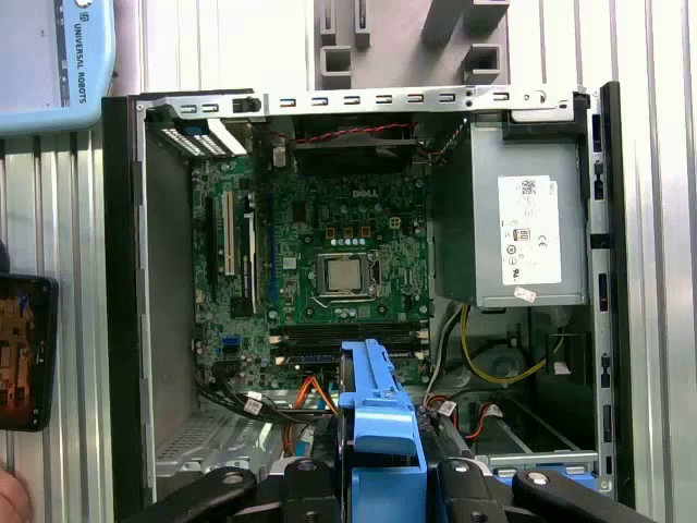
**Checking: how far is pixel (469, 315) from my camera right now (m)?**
Pixel (469, 315) sits about 0.451 m away.

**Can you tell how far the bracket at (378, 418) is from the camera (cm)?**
It's roughly 11.8 cm from the lens.

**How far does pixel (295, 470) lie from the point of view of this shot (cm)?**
It's about 10.7 cm away.

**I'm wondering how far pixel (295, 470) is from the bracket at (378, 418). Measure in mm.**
That's roughly 26 mm.

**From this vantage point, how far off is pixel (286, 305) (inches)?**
I'd estimate 17.6 in.

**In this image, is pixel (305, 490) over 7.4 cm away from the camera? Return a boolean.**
true

